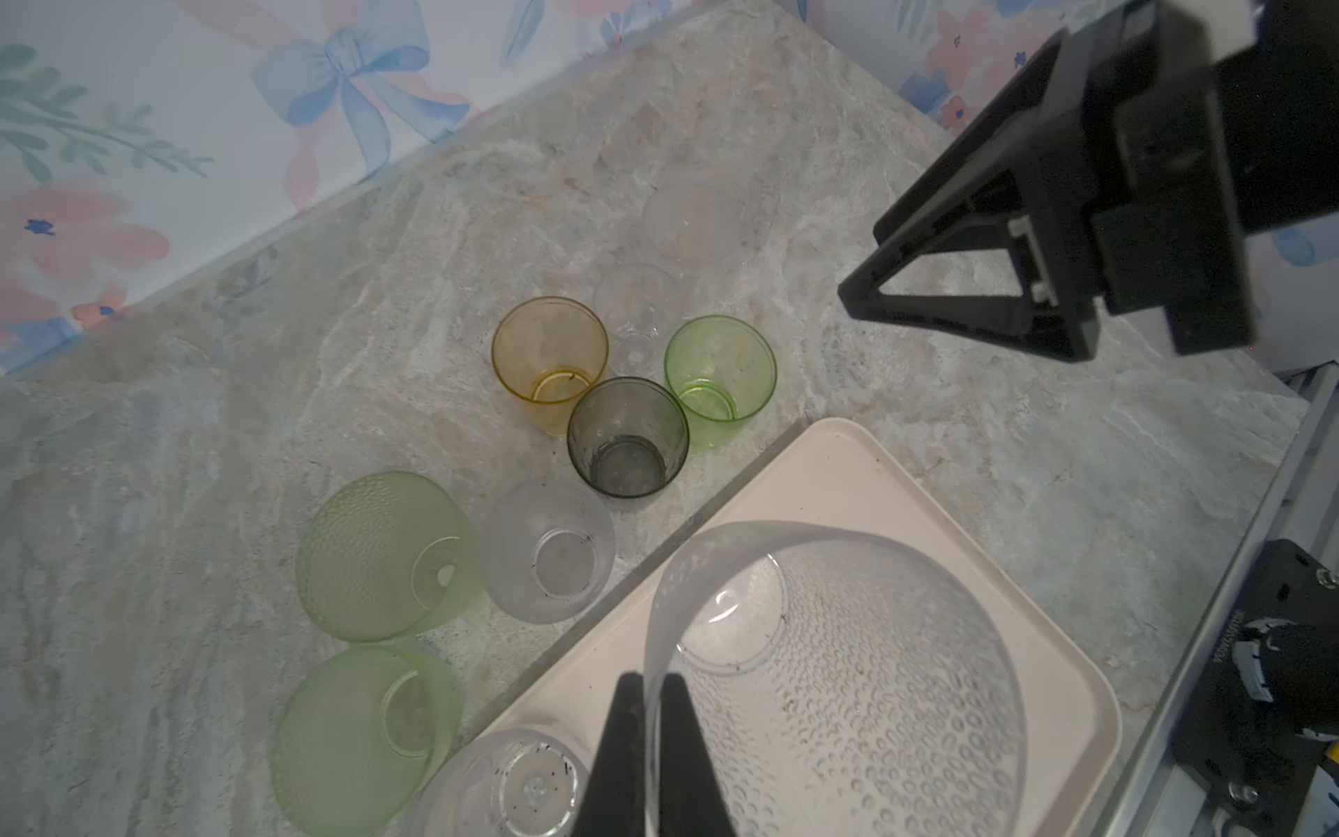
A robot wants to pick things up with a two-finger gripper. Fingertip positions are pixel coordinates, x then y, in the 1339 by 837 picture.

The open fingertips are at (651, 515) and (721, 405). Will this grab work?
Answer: No

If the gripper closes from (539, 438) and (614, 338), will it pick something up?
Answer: Yes

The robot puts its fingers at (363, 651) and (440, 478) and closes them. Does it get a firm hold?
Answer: Yes

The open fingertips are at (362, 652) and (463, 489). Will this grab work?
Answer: Yes

